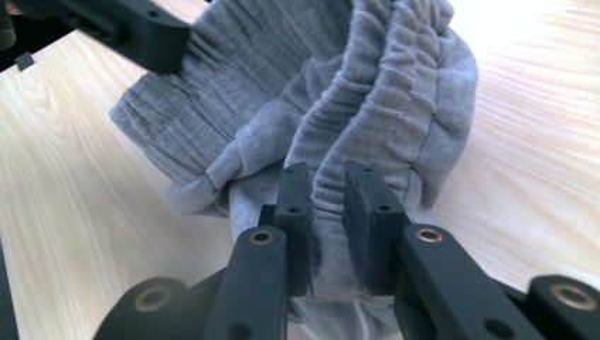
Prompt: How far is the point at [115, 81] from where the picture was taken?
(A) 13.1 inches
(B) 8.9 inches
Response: (A)

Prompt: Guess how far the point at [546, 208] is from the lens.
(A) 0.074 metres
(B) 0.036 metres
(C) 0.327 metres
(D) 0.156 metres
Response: (D)

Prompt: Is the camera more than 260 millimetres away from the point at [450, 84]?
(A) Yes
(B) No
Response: (B)

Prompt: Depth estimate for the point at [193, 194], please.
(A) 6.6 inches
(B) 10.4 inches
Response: (A)

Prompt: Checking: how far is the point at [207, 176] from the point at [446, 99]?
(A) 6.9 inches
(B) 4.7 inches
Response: (B)

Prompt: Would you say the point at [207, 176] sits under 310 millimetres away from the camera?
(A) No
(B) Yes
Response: (B)

